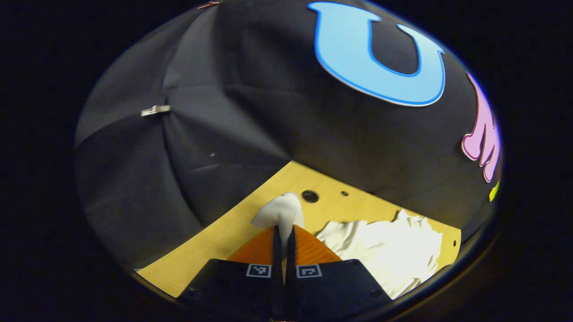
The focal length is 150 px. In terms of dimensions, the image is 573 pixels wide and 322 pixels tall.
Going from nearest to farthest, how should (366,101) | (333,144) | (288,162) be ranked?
(366,101)
(333,144)
(288,162)

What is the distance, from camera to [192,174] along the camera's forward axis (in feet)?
1.525

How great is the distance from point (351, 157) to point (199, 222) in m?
0.714

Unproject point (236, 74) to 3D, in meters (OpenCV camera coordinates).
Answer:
(-0.155, -0.317, 0.344)

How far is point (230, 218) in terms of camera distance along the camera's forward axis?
12.77 inches

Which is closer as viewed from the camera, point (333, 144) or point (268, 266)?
point (268, 266)

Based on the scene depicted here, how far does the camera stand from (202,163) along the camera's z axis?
1.567ft

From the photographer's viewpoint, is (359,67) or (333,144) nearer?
(359,67)

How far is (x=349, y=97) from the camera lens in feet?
0.863

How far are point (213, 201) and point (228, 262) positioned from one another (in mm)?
574

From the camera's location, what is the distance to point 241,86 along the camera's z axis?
1.204ft

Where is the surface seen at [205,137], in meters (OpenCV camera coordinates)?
(-0.283, -0.110, 0.438)

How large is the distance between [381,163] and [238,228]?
413 millimetres

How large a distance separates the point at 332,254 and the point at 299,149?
395mm

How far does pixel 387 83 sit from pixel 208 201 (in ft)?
2.417

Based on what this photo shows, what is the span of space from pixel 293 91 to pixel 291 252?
36.9 centimetres

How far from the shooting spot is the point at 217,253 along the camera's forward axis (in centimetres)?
22.7

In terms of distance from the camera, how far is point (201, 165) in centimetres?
48.0

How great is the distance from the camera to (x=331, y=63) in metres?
0.218

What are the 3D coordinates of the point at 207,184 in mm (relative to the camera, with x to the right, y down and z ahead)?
(-318, 94, 515)

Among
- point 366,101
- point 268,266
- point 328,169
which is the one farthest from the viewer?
point 328,169

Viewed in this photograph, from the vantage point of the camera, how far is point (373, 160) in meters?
0.336
